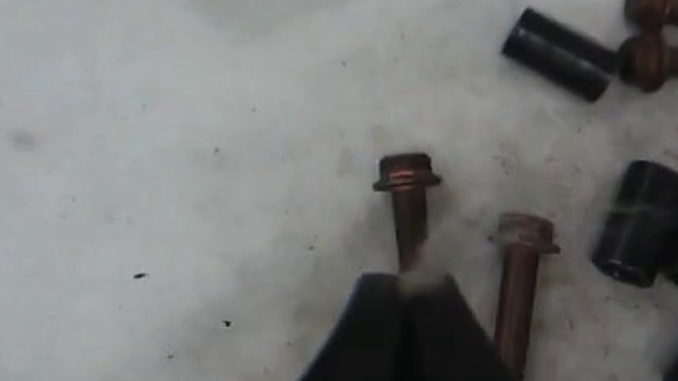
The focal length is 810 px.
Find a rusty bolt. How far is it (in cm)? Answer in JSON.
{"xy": [525, 236], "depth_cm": 18.8}
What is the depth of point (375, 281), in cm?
11.0
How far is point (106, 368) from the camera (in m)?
0.182
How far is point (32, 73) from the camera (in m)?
0.197
